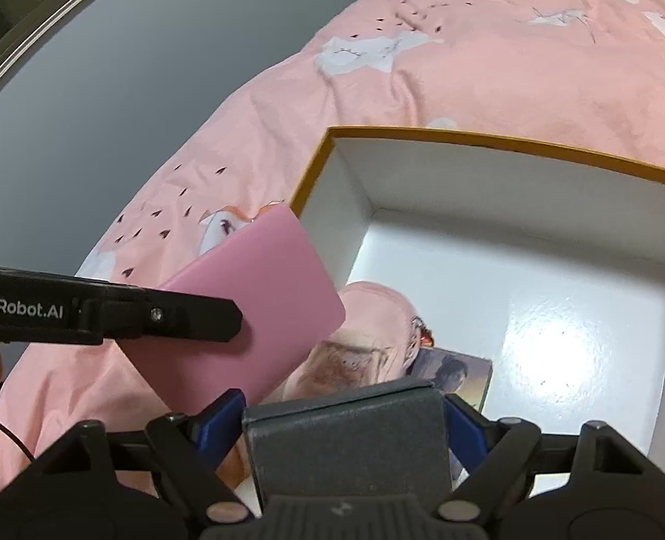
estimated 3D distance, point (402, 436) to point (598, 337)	0.235 metres
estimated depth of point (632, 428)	0.204 metres
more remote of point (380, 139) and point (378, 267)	point (378, 267)
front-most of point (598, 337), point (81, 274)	point (598, 337)
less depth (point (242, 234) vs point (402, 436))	point (402, 436)
